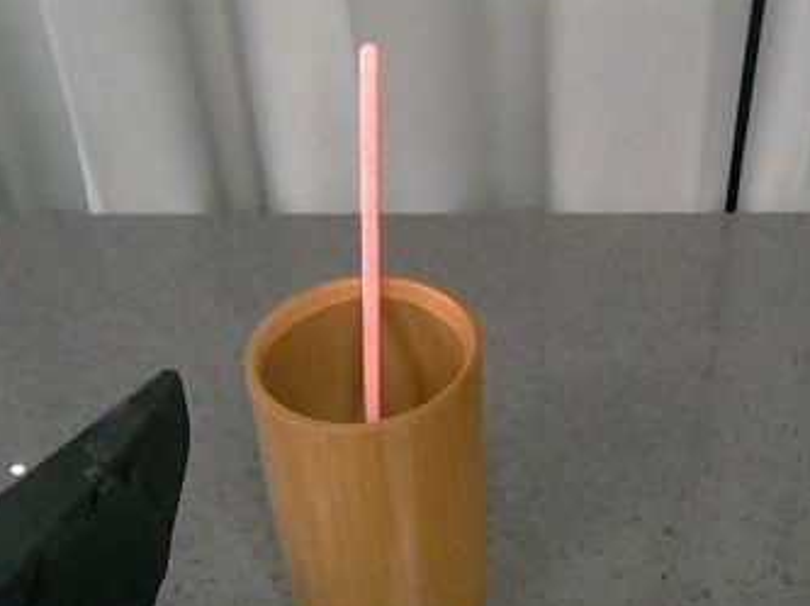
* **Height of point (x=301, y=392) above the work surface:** 9.5 cm
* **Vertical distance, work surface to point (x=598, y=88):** 9.1 cm
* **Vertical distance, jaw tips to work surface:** 27.3 cm
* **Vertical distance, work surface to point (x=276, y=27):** 13.2 cm
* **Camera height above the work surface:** 34.2 cm
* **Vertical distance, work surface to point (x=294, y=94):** 8.7 cm
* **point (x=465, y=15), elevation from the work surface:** 13.2 cm
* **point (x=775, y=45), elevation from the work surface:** 11.5 cm
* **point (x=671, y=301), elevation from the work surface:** 0.0 cm
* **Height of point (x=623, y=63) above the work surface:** 10.8 cm
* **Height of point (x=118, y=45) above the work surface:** 12.4 cm
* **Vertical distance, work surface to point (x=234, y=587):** 0.0 cm
